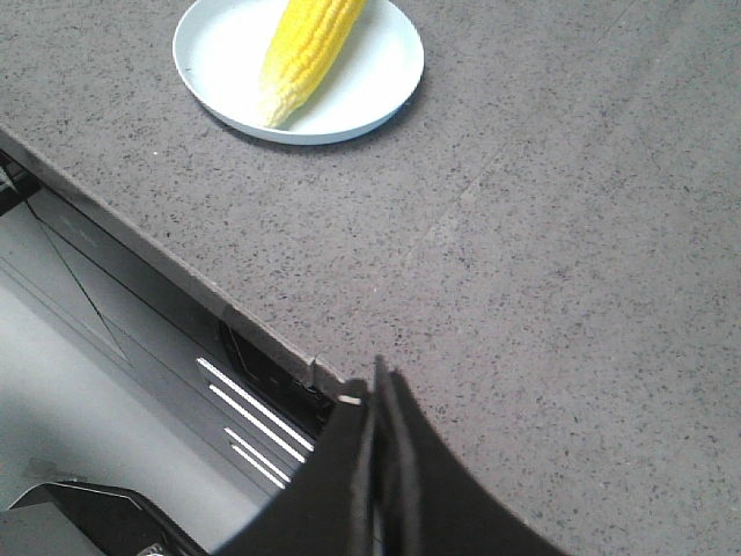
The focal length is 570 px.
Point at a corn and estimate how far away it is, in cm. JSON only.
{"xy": [313, 31], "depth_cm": 39.3}
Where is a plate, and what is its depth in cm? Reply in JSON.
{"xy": [222, 35], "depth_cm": 44.6}
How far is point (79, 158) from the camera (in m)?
0.37
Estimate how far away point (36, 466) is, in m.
1.03
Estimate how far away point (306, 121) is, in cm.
40.5
